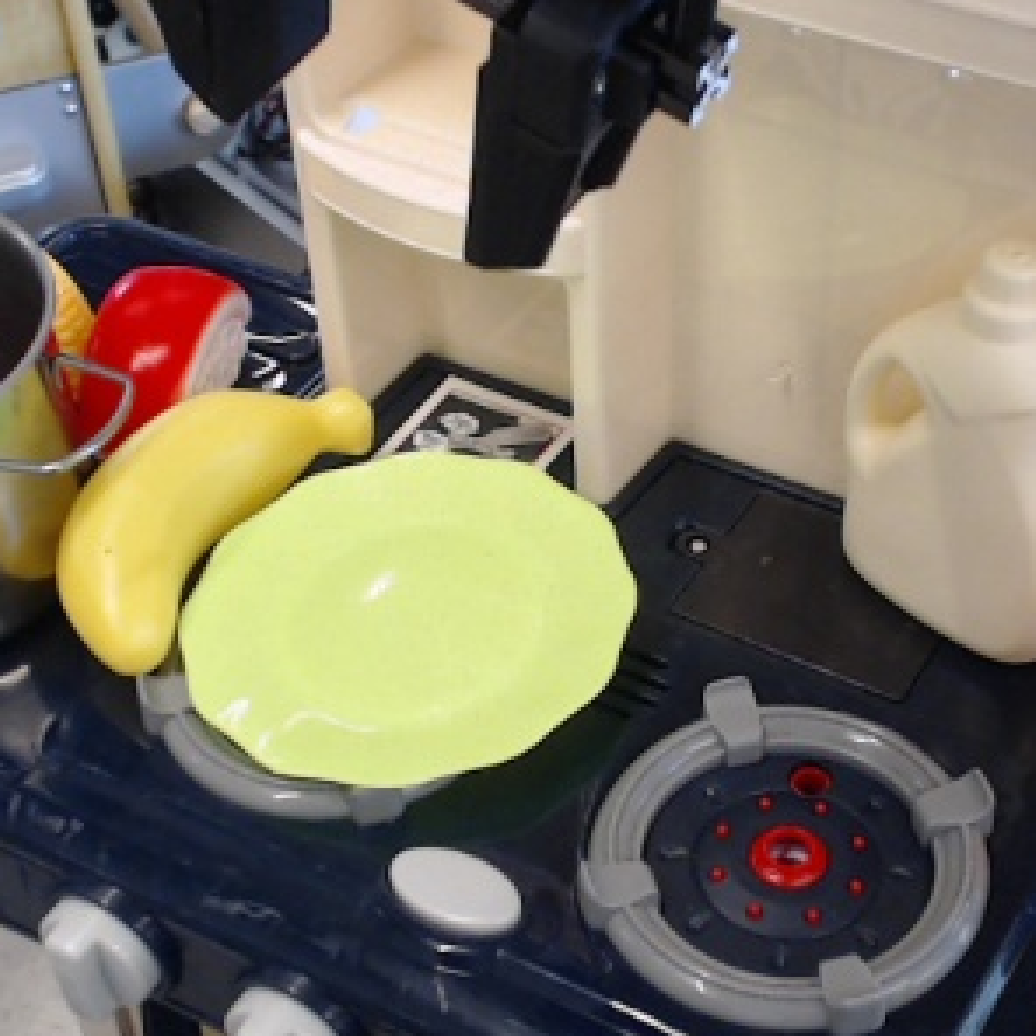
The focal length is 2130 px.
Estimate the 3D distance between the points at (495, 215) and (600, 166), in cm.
2.3
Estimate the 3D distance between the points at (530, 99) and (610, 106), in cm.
1.2
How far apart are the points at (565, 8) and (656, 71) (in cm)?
1.4
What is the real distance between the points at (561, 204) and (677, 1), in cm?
3.6
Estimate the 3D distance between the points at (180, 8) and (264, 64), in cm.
2.1
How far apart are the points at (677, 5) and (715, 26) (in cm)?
0.9
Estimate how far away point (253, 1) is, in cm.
31.0
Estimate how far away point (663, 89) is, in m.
0.274
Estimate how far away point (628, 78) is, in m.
0.276
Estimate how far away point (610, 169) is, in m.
0.312
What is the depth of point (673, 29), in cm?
26.9
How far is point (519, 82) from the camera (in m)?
0.273
